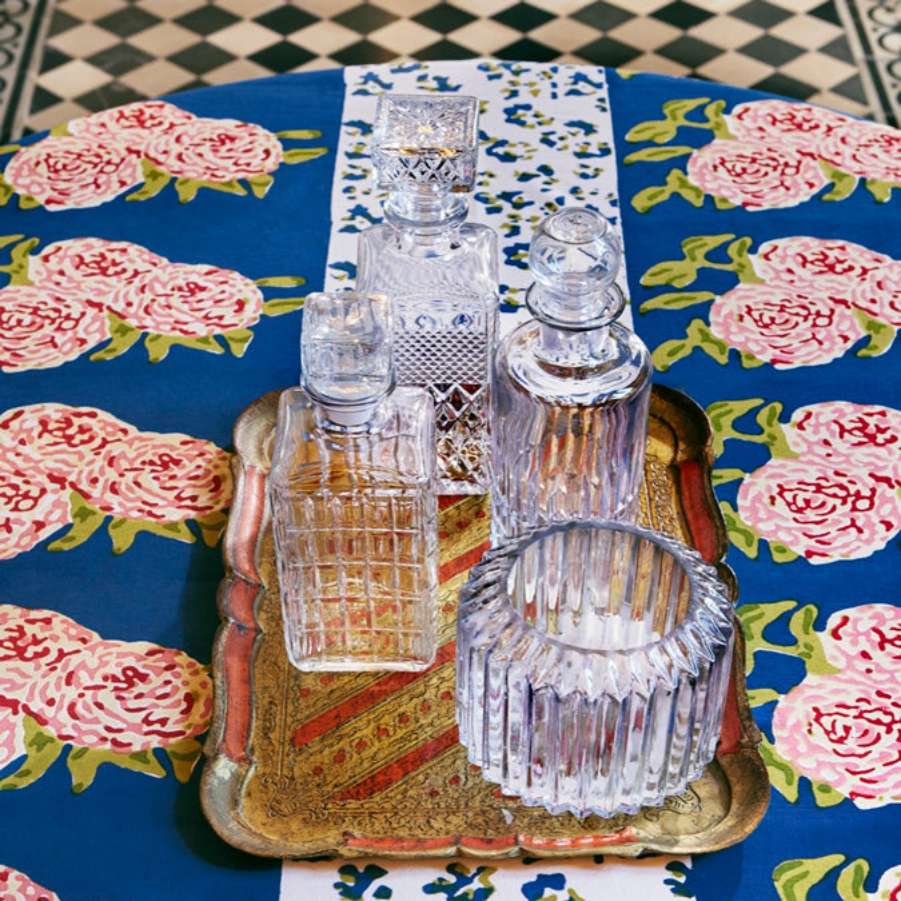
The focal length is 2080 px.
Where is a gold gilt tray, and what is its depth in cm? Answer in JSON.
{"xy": [406, 720], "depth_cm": 114.2}
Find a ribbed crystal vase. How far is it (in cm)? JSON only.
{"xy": [593, 668], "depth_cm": 103.1}
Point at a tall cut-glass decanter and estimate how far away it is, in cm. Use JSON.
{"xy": [437, 271], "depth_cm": 123.0}
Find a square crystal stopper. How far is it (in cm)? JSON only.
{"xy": [426, 142], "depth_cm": 118.0}
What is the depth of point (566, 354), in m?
1.162
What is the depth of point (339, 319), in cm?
108.9
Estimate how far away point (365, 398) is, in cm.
109.8
